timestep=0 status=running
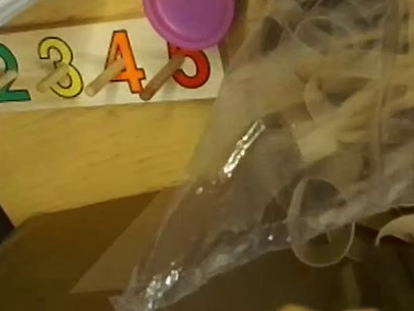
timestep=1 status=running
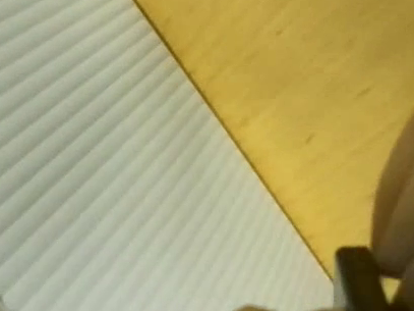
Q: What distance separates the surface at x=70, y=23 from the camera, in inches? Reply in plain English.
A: It's about 11.1 in away.
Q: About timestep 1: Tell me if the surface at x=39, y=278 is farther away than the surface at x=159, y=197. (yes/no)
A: No
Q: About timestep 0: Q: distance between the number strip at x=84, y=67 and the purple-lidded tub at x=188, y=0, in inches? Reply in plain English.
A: My estimate is 4.8 in.
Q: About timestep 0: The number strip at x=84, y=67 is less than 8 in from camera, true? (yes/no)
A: No
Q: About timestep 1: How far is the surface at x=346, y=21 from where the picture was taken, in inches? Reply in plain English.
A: The depth is 11.3 in.
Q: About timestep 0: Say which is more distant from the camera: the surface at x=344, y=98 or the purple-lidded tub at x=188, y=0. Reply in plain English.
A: I'd go with the purple-lidded tub at x=188, y=0.
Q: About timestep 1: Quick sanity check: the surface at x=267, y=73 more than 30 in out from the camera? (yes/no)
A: No
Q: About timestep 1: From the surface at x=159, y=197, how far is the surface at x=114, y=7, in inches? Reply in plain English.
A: Straight line: 3.2 in.
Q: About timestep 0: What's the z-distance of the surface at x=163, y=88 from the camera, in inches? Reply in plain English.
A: The depth is 18.9 in.
